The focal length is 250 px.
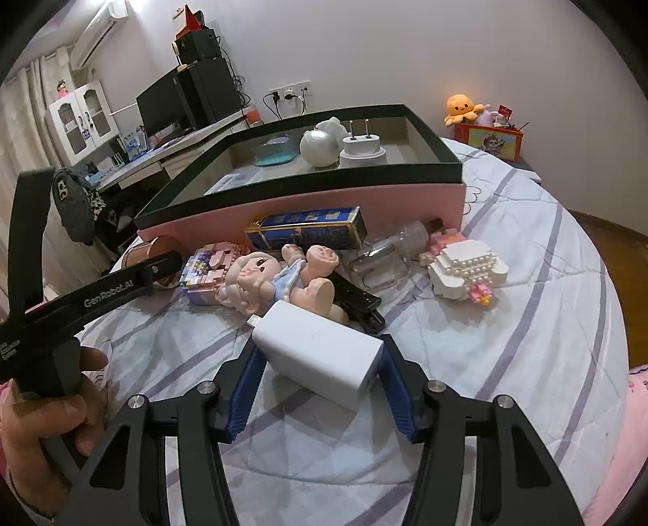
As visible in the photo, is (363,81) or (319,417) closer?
(319,417)

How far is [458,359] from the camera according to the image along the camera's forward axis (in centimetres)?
10.4

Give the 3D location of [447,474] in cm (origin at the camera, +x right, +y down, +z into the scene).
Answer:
(3.1, 4.7, 4.0)

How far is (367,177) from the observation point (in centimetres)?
13.9

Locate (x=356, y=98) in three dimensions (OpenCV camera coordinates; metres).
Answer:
(0.190, -0.930, 1.038)

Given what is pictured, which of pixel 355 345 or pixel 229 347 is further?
pixel 229 347

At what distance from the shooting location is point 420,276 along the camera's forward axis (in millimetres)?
145

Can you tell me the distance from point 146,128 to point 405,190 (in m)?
1.960

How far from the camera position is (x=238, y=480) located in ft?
0.274

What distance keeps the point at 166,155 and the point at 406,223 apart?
49.67 inches

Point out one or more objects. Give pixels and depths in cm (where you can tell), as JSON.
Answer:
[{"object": "white charger", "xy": [320, 358], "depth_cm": 8.7}, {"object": "doll", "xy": [280, 280], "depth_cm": 12.4}, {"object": "desk", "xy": [161, 151], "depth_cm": 95.3}, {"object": "bed", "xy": [547, 323]}]

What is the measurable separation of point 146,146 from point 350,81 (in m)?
1.661

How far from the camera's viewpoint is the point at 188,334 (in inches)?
5.99

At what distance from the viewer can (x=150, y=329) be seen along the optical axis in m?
0.162

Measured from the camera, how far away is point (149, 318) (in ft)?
0.560

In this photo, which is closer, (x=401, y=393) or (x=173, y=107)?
(x=401, y=393)

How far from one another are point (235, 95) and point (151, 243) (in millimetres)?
1366

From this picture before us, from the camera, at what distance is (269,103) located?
1149mm
